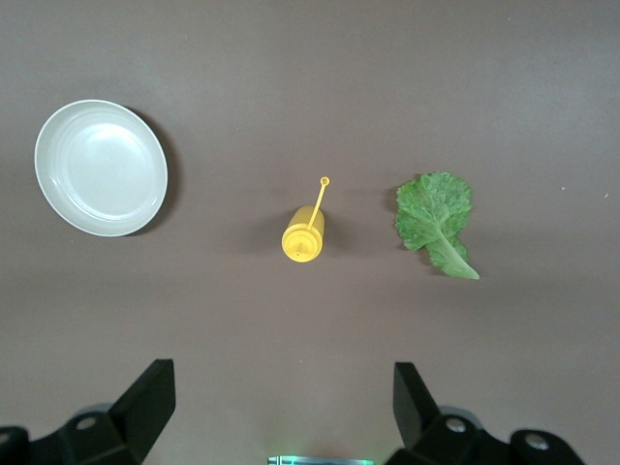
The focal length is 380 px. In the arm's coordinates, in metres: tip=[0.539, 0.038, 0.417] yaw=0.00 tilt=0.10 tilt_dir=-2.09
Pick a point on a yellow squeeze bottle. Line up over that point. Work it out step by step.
Yellow squeeze bottle: pixel (303, 234)
Going straight down, the gripper lands at: (312, 238)
Error right in the image ≈ -0.010 m
Error up in the image ≈ 0.005 m
Image right, in the arm's axes = (cos(yaw), sin(yaw)) = (cos(0.00), sin(0.00)) = (1.000, 0.000)
Image up, in the arm's axes = (-sin(yaw), cos(yaw)) = (0.000, 1.000)
Move = error right × image right + error up × image up = -0.010 × (1.000, 0.000) + 0.005 × (0.000, 1.000) = (-0.010, 0.005) m
Target = tip + move = (0.539, 0.038) + (-0.010, 0.005) = (0.529, 0.043) m
Distance to move = √((-0.010)² + 0.005²) = 0.011 m
Already lined up (within 0.02 m)? 0.011 < 0.02, so yes
